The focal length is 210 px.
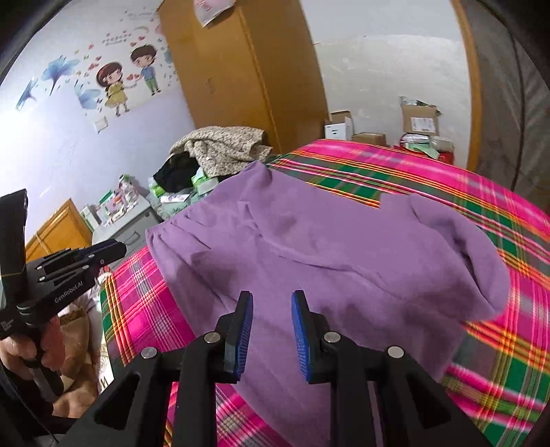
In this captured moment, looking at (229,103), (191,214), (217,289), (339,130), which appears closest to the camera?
(217,289)

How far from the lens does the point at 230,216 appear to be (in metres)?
0.341

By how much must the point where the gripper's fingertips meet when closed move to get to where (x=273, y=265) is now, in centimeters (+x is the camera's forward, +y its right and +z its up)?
(12.6, -0.1, 0.7)

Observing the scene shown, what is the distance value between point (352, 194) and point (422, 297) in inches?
9.01

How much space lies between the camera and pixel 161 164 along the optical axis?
1.349 m

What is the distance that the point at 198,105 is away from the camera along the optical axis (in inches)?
46.48

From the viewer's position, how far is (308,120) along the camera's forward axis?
1116 mm

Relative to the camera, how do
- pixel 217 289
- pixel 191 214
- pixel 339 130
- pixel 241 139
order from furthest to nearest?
pixel 339 130, pixel 241 139, pixel 191 214, pixel 217 289

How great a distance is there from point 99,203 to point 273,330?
1.481m

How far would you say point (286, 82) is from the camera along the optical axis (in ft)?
2.915

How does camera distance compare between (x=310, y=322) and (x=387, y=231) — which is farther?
(x=387, y=231)

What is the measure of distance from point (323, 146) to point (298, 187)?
0.864 feet

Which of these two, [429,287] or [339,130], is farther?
[339,130]

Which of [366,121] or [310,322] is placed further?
[366,121]

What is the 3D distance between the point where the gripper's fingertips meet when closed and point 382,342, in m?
0.110

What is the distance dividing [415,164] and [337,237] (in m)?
0.329

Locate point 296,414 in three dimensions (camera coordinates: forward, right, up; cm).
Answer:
(12.9, 1.9, -14.1)

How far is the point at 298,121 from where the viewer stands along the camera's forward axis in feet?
3.474

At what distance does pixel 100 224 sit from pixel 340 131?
1.595 m

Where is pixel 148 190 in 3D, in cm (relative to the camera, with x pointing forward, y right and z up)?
(134.3, -92.5, 38.2)

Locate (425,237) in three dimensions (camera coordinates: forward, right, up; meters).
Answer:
(0.219, 0.195, 0.005)

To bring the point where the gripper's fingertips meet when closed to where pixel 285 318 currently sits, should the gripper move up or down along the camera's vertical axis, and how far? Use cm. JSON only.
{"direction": "down", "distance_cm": 4.0}

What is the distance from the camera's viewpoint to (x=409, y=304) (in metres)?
0.167

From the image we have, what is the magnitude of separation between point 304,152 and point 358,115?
0.914 metres

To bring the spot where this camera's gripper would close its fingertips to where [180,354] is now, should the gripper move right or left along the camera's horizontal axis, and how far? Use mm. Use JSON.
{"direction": "left", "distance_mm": 38}

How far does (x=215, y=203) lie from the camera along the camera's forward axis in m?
0.402

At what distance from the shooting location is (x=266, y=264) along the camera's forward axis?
10.22 inches
